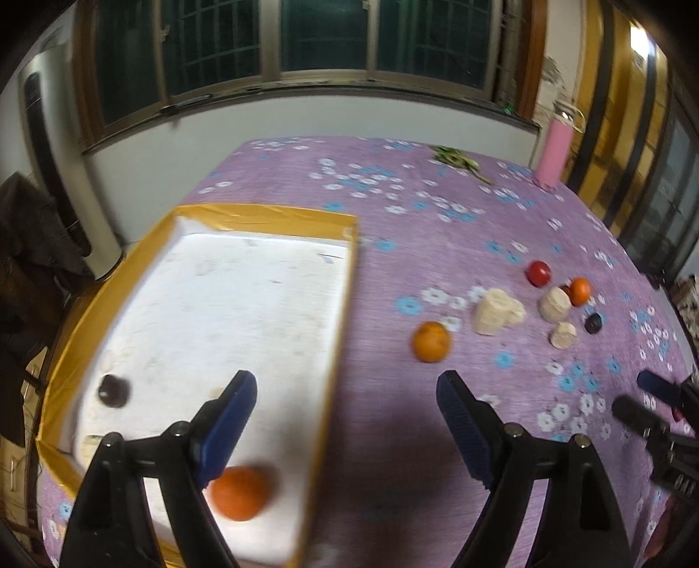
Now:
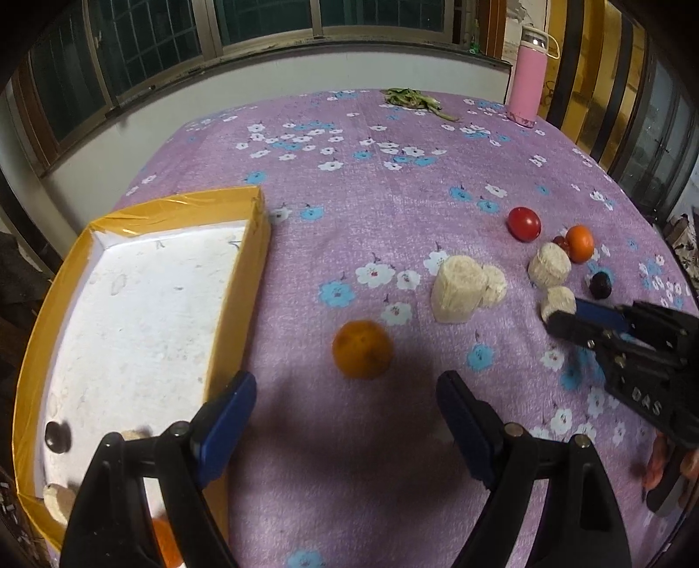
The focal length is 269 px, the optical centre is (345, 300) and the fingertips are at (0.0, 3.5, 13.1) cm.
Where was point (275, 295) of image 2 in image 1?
[361, 300]
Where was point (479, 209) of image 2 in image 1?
[506, 259]
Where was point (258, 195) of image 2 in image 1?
[355, 223]
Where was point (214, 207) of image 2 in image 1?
[308, 224]
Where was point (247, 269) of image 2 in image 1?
[351, 276]
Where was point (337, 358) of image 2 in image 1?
[415, 347]
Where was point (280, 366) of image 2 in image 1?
[370, 349]
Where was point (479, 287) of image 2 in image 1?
[508, 311]
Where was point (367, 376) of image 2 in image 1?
[437, 360]
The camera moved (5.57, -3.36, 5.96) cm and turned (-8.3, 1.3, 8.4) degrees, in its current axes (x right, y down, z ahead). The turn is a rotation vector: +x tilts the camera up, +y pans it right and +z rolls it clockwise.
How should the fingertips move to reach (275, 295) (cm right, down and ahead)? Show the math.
Same point in image 1: (361, 300)
Lens distortion: small
With the camera's turn undone = (361, 300) rotated by (8.3, -1.3, -8.4) degrees = (352, 259)
Parallax in x = 352 − 275 = 77 px
Pixels from centre = 352 − 345 = 7 px
Depth = (focal length × move right − pixels from centre × move ahead) / parallax = (269 × 5.57 − 7 × 5.96) / 77 = (1498.33 − 41.72) / 77 = 1456.61 / 77 = 18.9 cm
Right of the camera = (x − centre x) × depth / focal length = (275 − 345) × 18.9 / 269 = -4.9 cm
Down from the camera = (y − centre y) × depth / focal length = (295 − 300) × 18.9 / 269 = -0.4 cm
Offset = (right, down, depth) − fingertips = (-4.9, -0.4, 18.9) − (0.0, 3.5, 13.1) = (-4.9, -3.9, 5.8) cm
Between the fingers? no
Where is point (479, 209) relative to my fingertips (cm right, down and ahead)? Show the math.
Same point in image 1: (506, 259)
Lens distortion: too large to triangulate
Estimated depth ≈ 22.0 cm
Right of the camera ≈ 12.6 cm
Down from the camera ≈ -8.6 cm
Offset = (right, down, depth) − fingertips = (12.6, -8.6, 22.0) − (0.0, 3.5, 13.1) = (12.6, -12.1, 8.9) cm
Between the fingers? no
